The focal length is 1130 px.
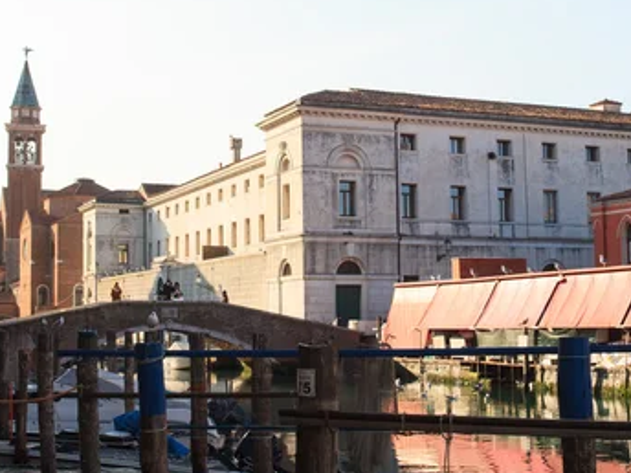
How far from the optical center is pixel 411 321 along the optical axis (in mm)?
33821

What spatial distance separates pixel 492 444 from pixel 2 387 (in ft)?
24.4

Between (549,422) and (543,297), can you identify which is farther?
(543,297)

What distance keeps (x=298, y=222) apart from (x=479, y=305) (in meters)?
8.88

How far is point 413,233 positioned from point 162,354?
107ft

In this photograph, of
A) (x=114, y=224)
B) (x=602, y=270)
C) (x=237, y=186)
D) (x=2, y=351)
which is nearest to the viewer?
(x=2, y=351)

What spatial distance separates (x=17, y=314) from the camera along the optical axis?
64129 millimetres

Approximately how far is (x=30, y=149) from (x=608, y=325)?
146 feet

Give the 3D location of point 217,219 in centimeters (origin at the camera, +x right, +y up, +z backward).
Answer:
(-418, 75, -4837)

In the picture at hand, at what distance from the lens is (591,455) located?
479 centimetres

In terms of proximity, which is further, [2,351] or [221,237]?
[221,237]

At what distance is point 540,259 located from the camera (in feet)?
135

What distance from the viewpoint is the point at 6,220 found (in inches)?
2574

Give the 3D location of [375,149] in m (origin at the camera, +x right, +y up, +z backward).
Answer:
(2.03, 2.97, -38.51)

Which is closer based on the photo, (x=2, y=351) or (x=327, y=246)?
(x=2, y=351)

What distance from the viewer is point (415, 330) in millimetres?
33605

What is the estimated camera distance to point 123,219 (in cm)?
5862

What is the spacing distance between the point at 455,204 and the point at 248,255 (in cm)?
785

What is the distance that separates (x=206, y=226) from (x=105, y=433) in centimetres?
3520

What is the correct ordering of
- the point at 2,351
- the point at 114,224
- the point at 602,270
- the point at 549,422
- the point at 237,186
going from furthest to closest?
the point at 114,224, the point at 237,186, the point at 602,270, the point at 2,351, the point at 549,422

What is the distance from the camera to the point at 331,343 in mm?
6095

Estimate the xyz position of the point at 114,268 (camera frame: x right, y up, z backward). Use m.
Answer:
(-10.24, -1.63, -58.09)

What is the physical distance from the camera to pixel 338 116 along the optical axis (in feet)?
124
